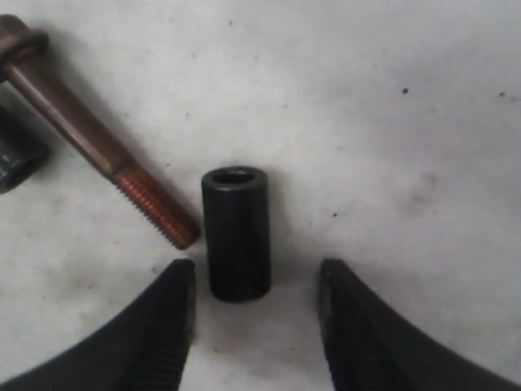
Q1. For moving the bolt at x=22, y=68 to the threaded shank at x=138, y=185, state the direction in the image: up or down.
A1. down

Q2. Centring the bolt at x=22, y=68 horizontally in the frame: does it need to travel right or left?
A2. right

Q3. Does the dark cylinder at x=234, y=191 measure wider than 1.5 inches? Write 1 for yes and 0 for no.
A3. 0

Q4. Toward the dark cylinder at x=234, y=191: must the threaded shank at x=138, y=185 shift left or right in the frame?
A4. right

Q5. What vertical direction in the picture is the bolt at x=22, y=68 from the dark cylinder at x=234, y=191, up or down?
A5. up

